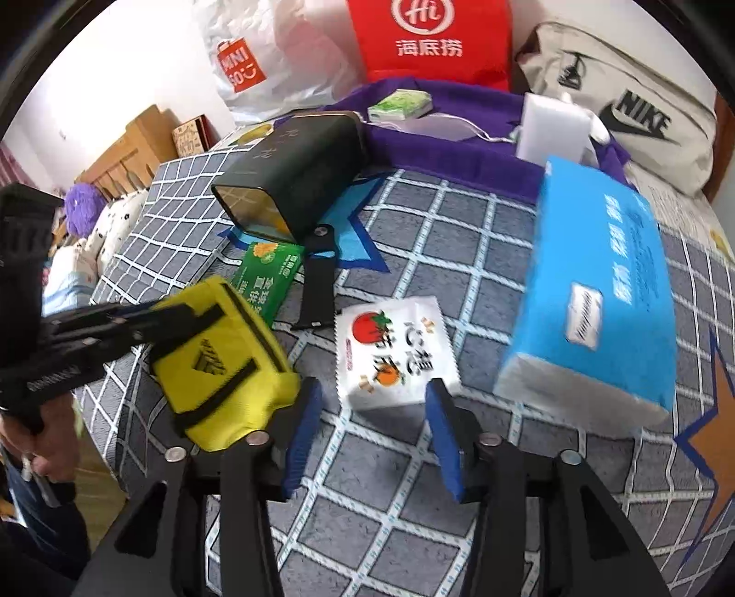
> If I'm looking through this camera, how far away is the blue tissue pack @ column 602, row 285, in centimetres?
It's about 9.1 cm away.
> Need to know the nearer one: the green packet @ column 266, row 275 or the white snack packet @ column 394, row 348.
It looks like the white snack packet is nearer.
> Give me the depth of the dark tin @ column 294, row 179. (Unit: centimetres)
The dark tin @ column 294, row 179 sits about 17.7 cm away.
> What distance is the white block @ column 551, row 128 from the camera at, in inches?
About 5.7 in from the camera.
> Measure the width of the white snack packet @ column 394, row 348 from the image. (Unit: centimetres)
Best guess: 6.3 cm.
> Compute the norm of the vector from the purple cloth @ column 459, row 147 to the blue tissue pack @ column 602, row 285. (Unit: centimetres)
Roughly 15.8 cm.
